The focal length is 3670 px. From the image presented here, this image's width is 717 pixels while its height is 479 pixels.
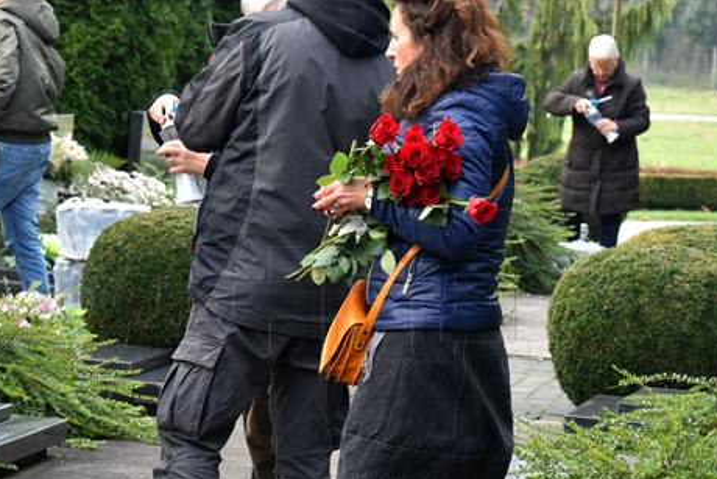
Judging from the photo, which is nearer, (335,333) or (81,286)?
(335,333)

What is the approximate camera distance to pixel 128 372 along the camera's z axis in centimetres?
1761

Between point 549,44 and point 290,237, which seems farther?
point 549,44

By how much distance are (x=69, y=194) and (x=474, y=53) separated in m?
19.5

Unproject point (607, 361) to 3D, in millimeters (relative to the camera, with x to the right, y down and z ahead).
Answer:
(1193, 584, 17669)

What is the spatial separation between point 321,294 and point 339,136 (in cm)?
43

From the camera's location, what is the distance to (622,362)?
57.7 ft

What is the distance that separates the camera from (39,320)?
58.2 ft

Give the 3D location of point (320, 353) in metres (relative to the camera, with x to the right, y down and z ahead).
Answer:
(-0.11, 0.32, 10.18)

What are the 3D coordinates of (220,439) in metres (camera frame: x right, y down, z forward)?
(-0.37, 0.54, 9.93)

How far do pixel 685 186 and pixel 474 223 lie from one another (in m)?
47.9

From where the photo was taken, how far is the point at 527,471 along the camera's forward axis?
1203cm

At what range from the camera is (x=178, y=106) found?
10201 mm

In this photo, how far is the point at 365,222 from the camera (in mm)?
8661

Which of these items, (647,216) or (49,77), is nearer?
(49,77)

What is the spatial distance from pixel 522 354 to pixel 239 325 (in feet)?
44.5

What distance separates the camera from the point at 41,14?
70.1 ft

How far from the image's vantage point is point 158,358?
1864 cm

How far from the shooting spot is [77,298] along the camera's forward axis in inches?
846

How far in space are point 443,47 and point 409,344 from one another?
0.70 meters

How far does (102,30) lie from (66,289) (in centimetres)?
1024

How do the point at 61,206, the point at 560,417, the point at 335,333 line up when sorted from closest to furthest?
the point at 335,333 → the point at 560,417 → the point at 61,206

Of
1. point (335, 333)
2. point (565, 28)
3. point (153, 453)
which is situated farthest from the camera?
point (565, 28)
